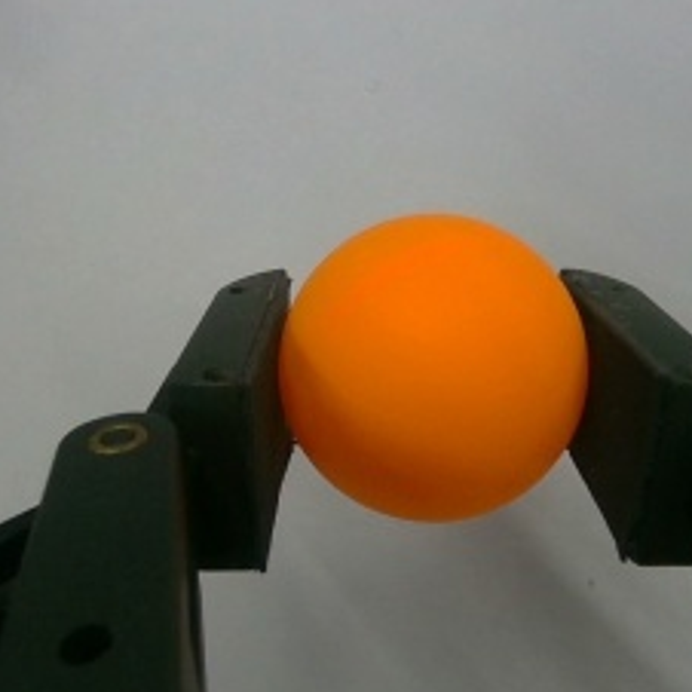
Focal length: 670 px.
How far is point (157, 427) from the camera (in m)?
0.074
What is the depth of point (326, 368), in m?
0.082
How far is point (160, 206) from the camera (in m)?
0.183
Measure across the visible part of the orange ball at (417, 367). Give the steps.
True size ≈ 4.0 cm
Edges: (280, 367), (586, 367)
Size in pixels = 586 − 280 = 306 px
